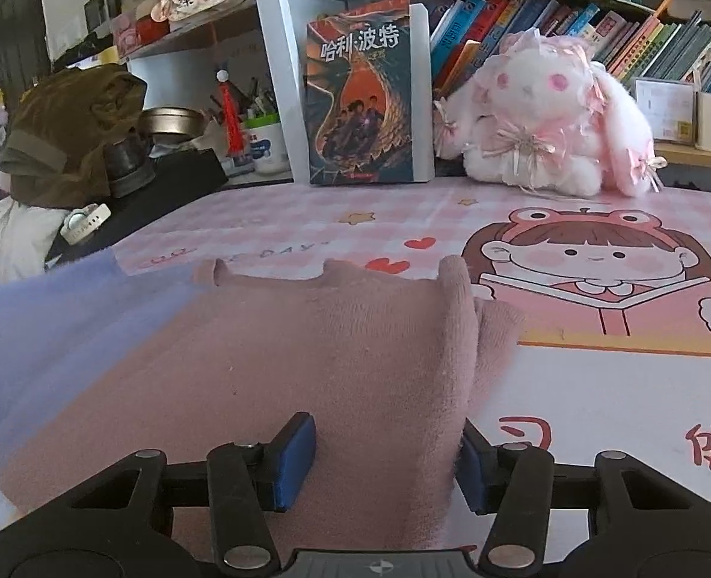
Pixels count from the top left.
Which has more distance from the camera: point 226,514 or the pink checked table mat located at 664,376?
The pink checked table mat located at 664,376
